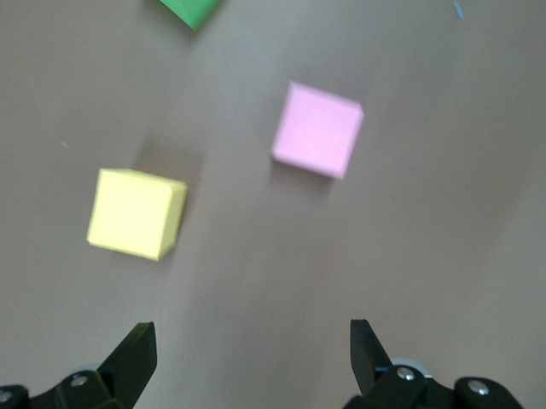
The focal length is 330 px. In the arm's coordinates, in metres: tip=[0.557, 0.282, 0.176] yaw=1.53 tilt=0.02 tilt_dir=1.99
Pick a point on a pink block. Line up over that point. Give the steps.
Pink block: pixel (319, 127)
Spot straight below the gripper: (260, 245)
Offset right in the image ~ 0.052 m
Offset up in the image ~ 0.111 m
Image right, in the arm's axes = (cos(yaw), sin(yaw)) = (cos(1.53), sin(1.53)) = (0.041, 0.999)
Image up, in the arm's axes = (-sin(yaw), cos(yaw)) = (-0.999, 0.041)
Move = offset right * image right + offset up * image up = 0.052 * (0.041, 0.999) + 0.111 * (-0.999, 0.041) = (-0.109, 0.056) m
Goal = tip + move = (0.557, 0.282) + (-0.109, 0.056) = (0.448, 0.338) m
Distance to move = sqrt((-0.109)**2 + 0.056**2) = 0.123 m
Lined up before the move (within 0.02 m)? 0.123 >= 0.02, so no
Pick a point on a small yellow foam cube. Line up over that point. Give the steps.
Small yellow foam cube: pixel (139, 206)
Spot straight below the gripper: (260, 245)
Offset right in the image ~ -0.099 m
Offset up in the image ~ 0.048 m
Image right, in the arm's axes = (cos(yaw), sin(yaw)) = (cos(1.53), sin(1.53)) = (0.041, 0.999)
Image up, in the arm's axes = (-sin(yaw), cos(yaw)) = (-0.999, 0.041)
Move = offset right * image right + offset up * image up = -0.099 * (0.041, 0.999) + 0.048 * (-0.999, 0.041) = (-0.052, -0.097) m
Goal = tip + move = (0.557, 0.282) + (-0.052, -0.097) = (0.505, 0.185) m
Distance to move = sqrt((-0.052)**2 + (-0.097)**2) = 0.110 m
Lined up before the move (within 0.02 m)? 0.110 >= 0.02, so no
